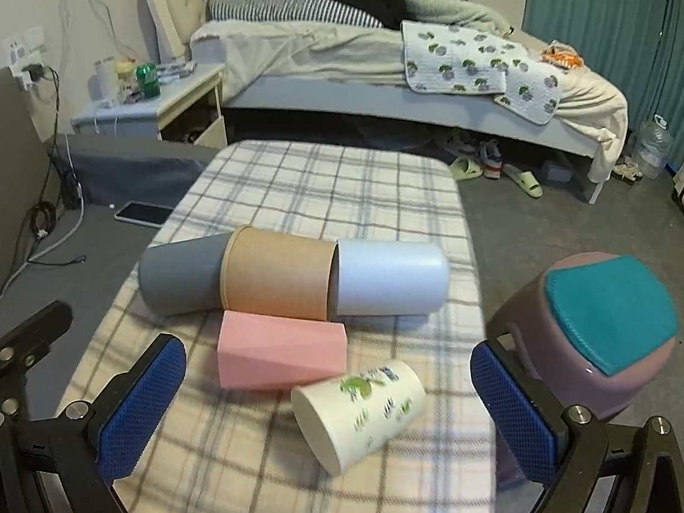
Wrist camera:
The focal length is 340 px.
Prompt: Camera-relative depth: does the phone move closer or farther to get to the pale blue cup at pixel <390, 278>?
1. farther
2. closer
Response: 2

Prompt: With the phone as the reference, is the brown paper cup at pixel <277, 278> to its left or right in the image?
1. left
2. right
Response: 2

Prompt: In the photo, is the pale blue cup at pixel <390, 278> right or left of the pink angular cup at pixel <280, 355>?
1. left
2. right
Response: 2

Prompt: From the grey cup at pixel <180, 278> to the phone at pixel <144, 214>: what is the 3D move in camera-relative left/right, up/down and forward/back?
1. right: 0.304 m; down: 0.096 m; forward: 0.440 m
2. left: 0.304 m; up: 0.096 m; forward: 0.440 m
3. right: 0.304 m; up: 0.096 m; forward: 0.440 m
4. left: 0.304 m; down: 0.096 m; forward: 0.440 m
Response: 2

